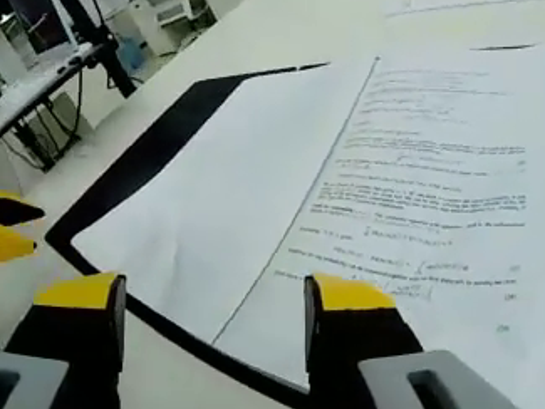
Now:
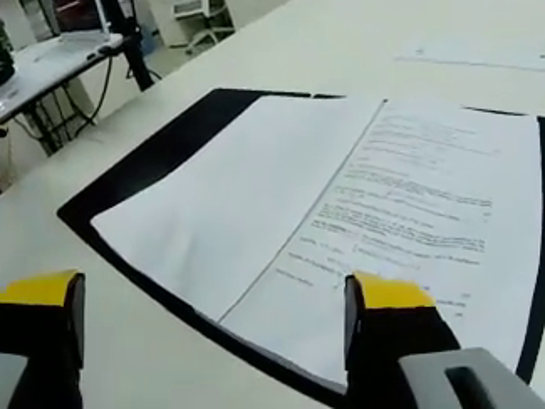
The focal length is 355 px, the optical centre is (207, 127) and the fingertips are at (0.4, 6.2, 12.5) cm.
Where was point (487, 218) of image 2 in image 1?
[522, 168]
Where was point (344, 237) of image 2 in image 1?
[353, 219]
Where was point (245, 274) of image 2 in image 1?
[240, 280]
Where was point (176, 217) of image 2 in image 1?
[161, 224]
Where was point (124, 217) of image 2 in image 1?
[106, 232]
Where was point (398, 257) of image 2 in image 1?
[422, 233]
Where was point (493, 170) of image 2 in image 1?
[515, 110]
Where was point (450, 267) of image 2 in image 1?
[489, 235]
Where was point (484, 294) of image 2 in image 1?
[537, 262]
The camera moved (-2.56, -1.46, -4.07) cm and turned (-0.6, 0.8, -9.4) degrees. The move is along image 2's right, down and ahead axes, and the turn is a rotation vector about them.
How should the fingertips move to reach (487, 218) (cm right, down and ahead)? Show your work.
Match in image 1: (522, 168)
Lens distortion: too large to triangulate
Estimated depth ~ 19.0 cm
Right of the camera ~ 20.0 cm
Down from the camera ~ 6.5 cm
Offset = (right, down, depth) - fingertips = (20.0, 6.5, 19.0) - (0.4, 6.2, 12.5) = (19.6, 0.3, 6.5) cm
Between the fingers? no
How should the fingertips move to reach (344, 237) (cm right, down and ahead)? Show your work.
Match in image 1: (353, 219)
Lens distortion: too large to triangulate
Estimated depth ~ 23.6 cm
Right of the camera ~ 9.9 cm
Down from the camera ~ 8.0 cm
Offset = (right, down, depth) - fingertips = (9.9, 8.0, 23.6) - (0.4, 6.2, 12.5) = (9.5, 1.8, 11.1) cm
Between the fingers? no
